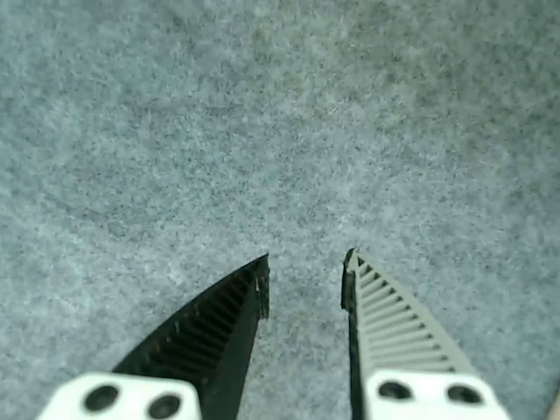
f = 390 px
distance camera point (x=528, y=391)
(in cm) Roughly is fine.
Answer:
15 centimetres
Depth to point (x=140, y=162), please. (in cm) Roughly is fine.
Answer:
14 centimetres
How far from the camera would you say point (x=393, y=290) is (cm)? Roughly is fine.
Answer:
10 centimetres
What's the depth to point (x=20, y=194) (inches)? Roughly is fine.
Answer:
5 inches
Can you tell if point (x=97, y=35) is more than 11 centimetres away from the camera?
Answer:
Yep
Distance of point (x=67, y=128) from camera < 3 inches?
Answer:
Nope
